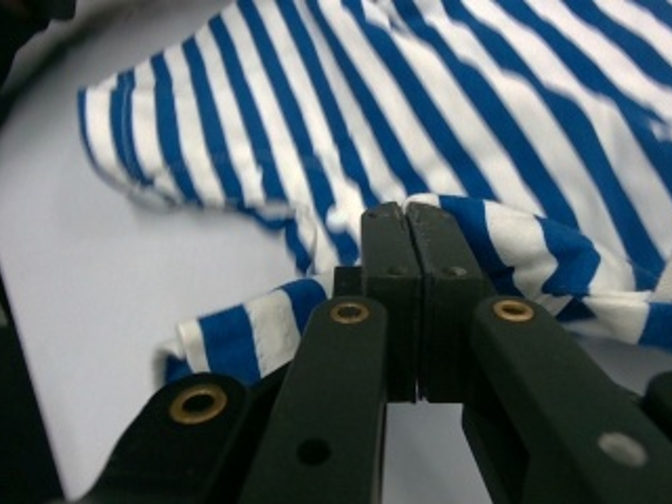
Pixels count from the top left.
From where the picture was taken, point <28, 238> is about 25.1 cm away.
The front-to-back separation from point <593, 276> back to point <169, 284> is 9.2 cm.
Looking through the camera, point <244, 97> is about 22.2 cm away.
Straight-line distance, point <593, 276> to point <169, 284>: 16.8 cm.
The estimated distance from point <318, 370> to point <244, 97> is 18.8 cm.
